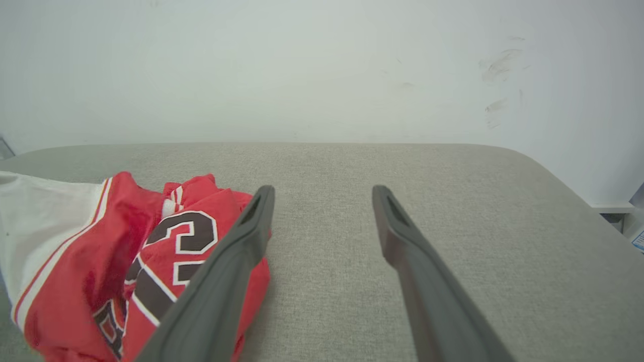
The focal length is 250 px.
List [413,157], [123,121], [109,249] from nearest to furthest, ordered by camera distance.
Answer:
1. [109,249]
2. [413,157]
3. [123,121]

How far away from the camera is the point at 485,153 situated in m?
0.428

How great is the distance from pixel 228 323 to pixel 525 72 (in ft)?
2.331

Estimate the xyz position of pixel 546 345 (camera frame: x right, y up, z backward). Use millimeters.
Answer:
(173, -129, -176)

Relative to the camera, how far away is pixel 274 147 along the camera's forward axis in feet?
1.506

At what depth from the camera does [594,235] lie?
26.1 centimetres

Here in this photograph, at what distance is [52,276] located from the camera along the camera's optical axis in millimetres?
159

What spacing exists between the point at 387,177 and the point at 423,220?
92 mm

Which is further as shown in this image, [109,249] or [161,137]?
[161,137]

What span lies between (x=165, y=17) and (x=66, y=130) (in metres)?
0.494

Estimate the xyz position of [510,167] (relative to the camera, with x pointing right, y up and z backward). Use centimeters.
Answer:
(30.1, 1.8, -38.3)

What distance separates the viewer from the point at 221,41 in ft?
1.758

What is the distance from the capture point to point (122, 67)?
0.579 metres

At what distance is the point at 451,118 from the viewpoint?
1.931 ft

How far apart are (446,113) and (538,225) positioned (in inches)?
14.82

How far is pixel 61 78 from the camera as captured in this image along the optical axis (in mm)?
604

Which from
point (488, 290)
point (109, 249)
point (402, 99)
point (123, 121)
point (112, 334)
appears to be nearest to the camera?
point (112, 334)

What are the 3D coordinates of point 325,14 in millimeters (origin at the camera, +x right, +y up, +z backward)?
(10, 334, -495)

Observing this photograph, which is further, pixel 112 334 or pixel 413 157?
pixel 413 157

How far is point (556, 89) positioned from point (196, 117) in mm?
864

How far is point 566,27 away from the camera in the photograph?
0.470m

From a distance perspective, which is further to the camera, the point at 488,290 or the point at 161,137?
the point at 161,137

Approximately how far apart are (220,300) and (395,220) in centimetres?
5.9
